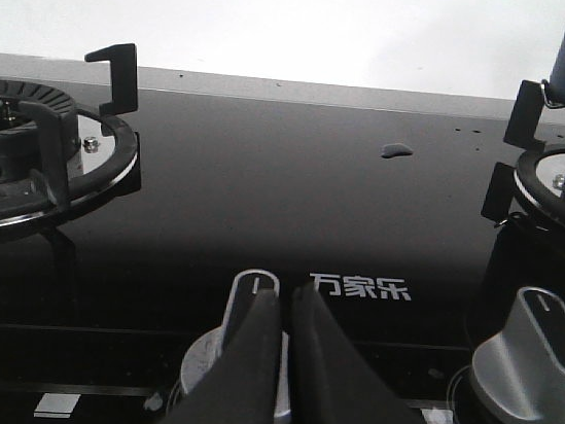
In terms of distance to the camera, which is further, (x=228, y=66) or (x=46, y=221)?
(x=228, y=66)

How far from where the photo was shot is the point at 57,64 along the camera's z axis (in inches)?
20.37

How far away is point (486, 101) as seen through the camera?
21.92 inches

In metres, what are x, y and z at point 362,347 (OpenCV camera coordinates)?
(0.032, 0.054, 0.206)

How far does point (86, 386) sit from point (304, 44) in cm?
43.7

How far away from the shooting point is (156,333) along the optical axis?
0.667ft

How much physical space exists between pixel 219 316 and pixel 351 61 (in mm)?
404

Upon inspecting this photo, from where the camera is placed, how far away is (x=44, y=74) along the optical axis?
0.484 m

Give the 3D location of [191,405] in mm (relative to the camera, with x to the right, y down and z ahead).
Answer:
(-12, 26, 72)

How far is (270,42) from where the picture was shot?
533mm

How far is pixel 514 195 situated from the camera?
0.340 m

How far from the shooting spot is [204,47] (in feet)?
1.748

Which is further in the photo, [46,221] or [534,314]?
[46,221]

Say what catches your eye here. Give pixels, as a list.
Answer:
- silver knob (249, 301)

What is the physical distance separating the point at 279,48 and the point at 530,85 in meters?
0.265

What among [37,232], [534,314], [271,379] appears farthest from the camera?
[37,232]

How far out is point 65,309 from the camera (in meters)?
0.211

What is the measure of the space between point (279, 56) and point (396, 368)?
0.414m
